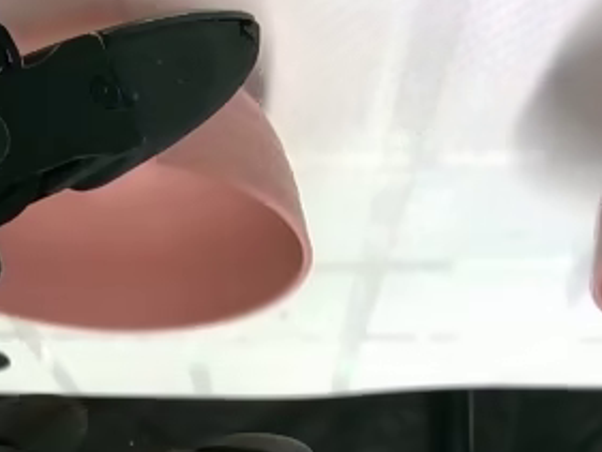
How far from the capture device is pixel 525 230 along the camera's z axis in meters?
0.366

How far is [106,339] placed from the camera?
462 mm

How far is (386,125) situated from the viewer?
0.291 m

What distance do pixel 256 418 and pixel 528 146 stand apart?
549mm

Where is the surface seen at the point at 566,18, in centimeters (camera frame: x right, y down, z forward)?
(7.0, -5.5, 24.9)

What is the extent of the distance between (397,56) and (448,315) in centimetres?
21.8

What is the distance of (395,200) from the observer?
1.106 ft

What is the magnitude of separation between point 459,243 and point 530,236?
0.092 feet

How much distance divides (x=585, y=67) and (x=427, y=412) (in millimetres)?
592

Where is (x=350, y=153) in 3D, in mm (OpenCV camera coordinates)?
(16, -25, 304)

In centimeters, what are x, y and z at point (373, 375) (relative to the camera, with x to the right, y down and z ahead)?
(4.5, 9.5, 53.9)

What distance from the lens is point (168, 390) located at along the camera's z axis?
1.834ft

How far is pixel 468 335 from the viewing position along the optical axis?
47.7 centimetres

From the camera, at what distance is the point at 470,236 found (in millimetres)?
367

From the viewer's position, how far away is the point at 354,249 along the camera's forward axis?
373mm

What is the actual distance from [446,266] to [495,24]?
162 mm

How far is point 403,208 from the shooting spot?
0.343m
